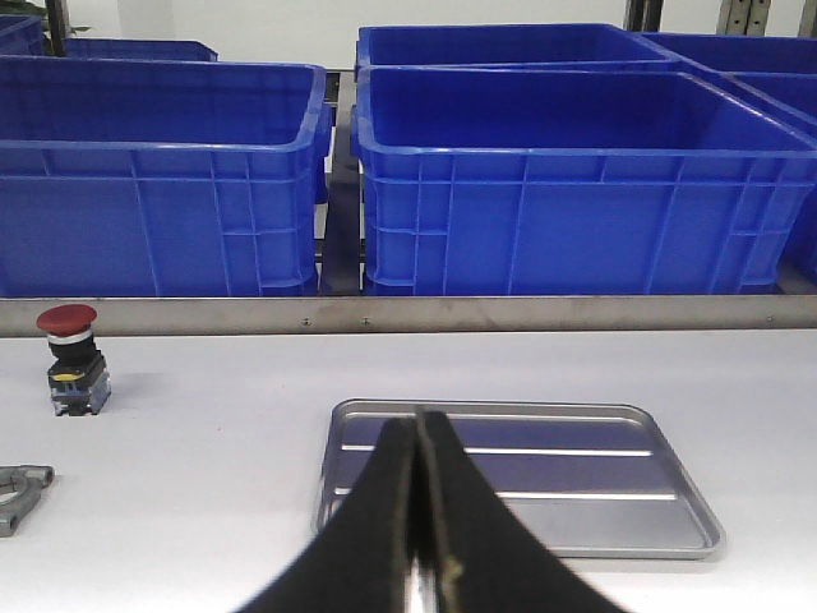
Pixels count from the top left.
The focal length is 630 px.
whats the distance gripper tips -> the shallow silvery-grey ribbed metal tray @ <640, 439>

~38.3 cm

